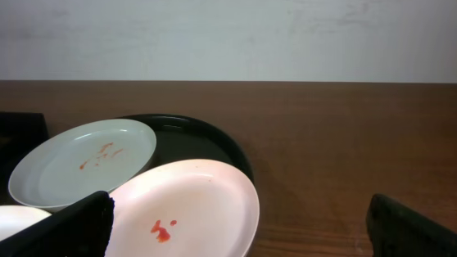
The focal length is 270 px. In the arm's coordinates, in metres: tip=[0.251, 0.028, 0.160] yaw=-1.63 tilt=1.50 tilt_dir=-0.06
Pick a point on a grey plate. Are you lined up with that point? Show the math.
Grey plate: at (82, 163)
Going straight down, the gripper lands: below the picture
Gap right in the picture ≈ -0.247 m
Gap up in the picture ≈ 0.241 m
Picture right, in the arm's axes = (cos(yaw), sin(yaw)) = (cos(-1.63), sin(-1.63)) = (-0.059, -0.998)
Picture up, in the arm's axes = (-sin(yaw), cos(yaw)) = (0.998, -0.059)
Move = gap right × picture right + gap up × picture up = -0.247 × (-0.059, -0.998) + 0.241 × (0.998, -0.059) = (0.255, 0.232) m
Target = tip + move = (0.251, 0.028) + (0.255, 0.232) = (0.506, 0.260) m
Distance to move = √(0.255² + 0.232²) = 0.345 m
Lined up (within 0.02 m)? 0.345 ≥ 0.02, so no
